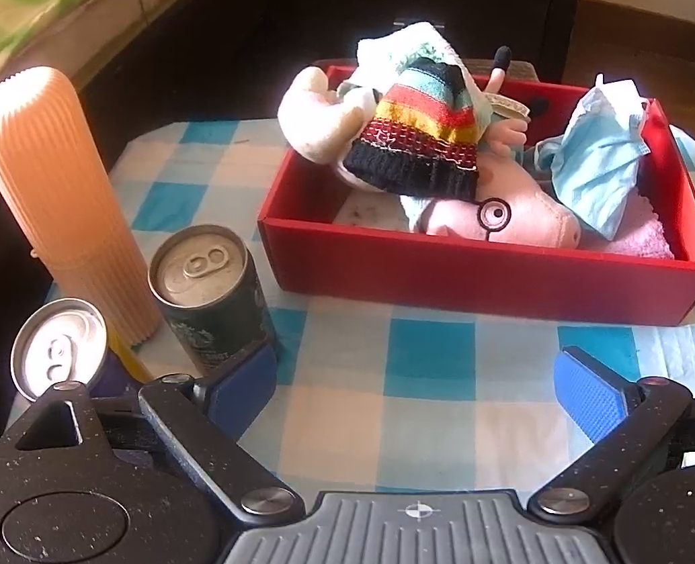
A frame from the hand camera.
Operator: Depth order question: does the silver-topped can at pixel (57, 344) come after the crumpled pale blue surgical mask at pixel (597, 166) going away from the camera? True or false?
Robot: False.
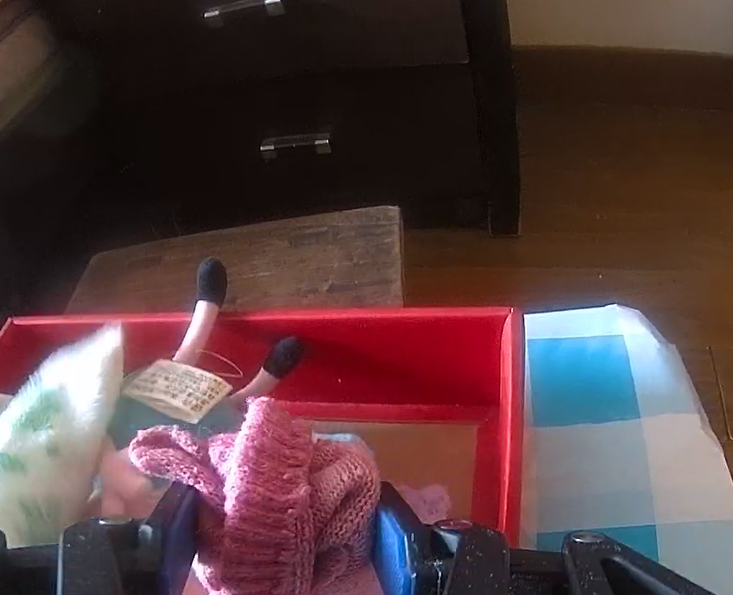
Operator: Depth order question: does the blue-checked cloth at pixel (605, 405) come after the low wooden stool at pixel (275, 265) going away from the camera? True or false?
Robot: False.
